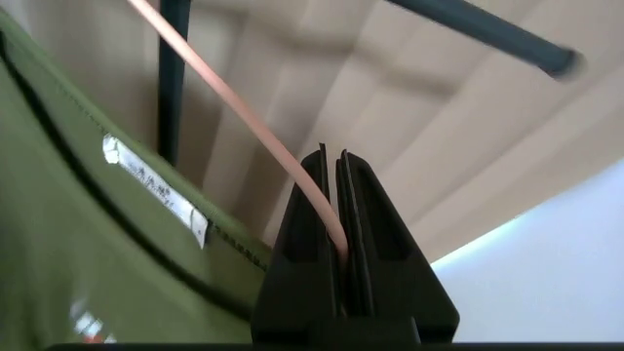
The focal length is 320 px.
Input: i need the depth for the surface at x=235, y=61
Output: 44.4 centimeters
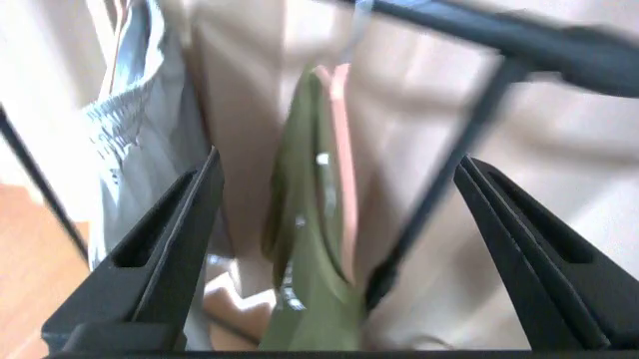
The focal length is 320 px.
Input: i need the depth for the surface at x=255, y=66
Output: 45.5 centimeters
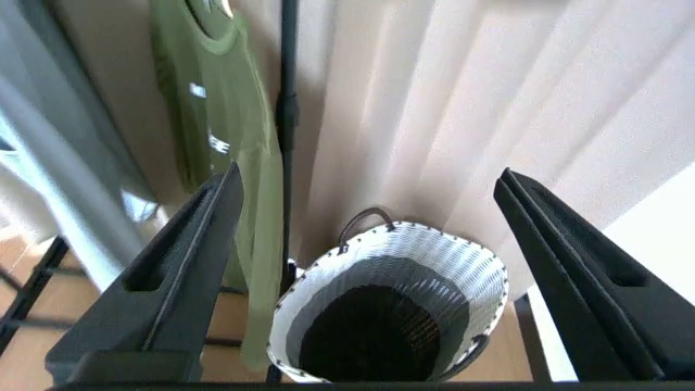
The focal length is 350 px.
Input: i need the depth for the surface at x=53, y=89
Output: 36.6 centimeters
